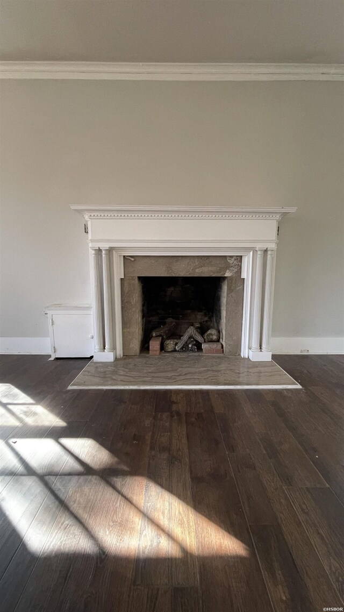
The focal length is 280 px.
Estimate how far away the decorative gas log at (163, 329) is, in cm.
335.7
